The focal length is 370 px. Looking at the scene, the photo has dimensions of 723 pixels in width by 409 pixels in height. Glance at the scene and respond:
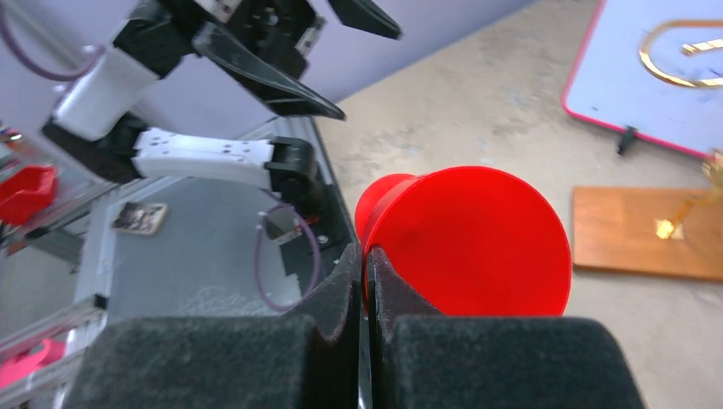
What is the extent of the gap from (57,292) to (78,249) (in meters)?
1.197

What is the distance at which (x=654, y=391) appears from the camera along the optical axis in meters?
0.392

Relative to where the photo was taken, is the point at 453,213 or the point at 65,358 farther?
the point at 65,358

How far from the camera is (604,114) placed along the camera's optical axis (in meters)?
0.546

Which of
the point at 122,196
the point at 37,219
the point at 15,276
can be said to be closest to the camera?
the point at 122,196

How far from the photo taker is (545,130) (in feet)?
1.991

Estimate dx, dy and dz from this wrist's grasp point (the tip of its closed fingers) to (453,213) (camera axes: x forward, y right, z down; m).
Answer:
(0.013, 0.039, -0.014)

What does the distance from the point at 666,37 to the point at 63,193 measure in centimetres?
140.8

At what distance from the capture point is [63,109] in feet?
1.476

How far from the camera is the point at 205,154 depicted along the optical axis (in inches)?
21.33

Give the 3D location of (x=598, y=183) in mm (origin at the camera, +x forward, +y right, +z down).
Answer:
(530, 332, -39)

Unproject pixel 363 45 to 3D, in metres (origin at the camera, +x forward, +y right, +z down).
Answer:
(0.785, -0.010, -0.351)

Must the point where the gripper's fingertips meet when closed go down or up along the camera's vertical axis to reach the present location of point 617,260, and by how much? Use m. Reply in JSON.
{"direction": "down", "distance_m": 0.046}

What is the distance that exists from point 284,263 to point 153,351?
0.617 meters

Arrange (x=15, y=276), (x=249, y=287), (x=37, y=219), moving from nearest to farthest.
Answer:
1. (x=249, y=287)
2. (x=37, y=219)
3. (x=15, y=276)

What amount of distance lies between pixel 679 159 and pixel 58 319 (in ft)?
3.590

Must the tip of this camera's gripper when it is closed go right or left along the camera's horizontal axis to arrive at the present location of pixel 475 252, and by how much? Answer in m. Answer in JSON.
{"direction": "right", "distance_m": 0.050}

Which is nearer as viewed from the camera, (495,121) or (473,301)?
(473,301)

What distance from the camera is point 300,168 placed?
552 millimetres

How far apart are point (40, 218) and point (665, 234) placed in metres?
1.440

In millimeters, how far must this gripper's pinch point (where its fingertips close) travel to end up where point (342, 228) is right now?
478

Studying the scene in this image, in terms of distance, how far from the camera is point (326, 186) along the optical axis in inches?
26.94

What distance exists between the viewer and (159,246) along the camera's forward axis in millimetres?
758

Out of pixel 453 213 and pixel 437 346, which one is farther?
pixel 453 213

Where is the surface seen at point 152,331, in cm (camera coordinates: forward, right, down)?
(3.4, -2.0, 1.1)

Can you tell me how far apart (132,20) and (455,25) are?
2.167 ft

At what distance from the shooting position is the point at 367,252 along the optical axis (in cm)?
13.1
